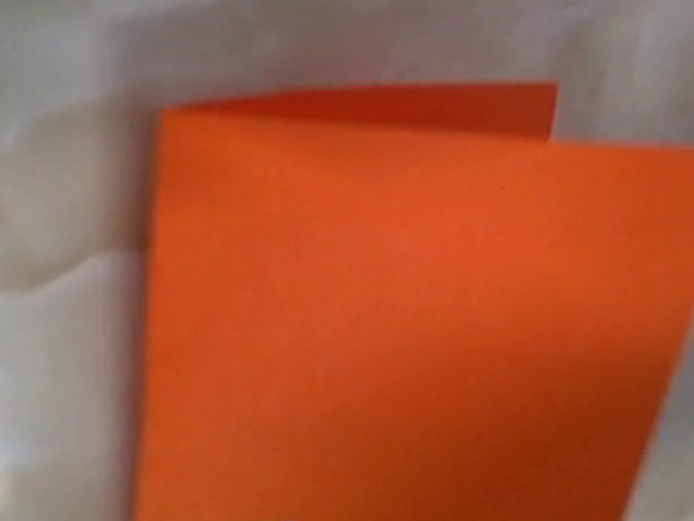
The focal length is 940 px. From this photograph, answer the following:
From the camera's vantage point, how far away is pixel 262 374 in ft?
0.49

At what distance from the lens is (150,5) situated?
0.437ft

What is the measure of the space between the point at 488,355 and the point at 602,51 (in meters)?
0.08

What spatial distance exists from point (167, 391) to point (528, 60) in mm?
93

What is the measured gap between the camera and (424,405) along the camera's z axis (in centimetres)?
15.5

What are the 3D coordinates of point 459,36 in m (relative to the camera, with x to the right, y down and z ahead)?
(0.021, -0.041, 0.168)

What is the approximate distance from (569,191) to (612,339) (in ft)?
0.09

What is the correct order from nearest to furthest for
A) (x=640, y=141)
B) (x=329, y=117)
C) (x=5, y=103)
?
(x=5, y=103) → (x=329, y=117) → (x=640, y=141)

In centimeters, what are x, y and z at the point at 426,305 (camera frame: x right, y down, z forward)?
(1.3, 0.7, 14.8)

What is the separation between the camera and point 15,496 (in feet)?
0.48

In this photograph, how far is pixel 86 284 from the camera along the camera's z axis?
142mm

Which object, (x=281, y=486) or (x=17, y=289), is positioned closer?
(x=17, y=289)

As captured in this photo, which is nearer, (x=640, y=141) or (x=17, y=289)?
(x=17, y=289)

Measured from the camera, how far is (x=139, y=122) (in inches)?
5.45

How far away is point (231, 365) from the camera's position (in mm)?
148

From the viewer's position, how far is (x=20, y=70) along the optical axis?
0.413 feet

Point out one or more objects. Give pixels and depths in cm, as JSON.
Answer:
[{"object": "sheet", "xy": [417, 343], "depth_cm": 15.0}]

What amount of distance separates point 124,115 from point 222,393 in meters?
0.05
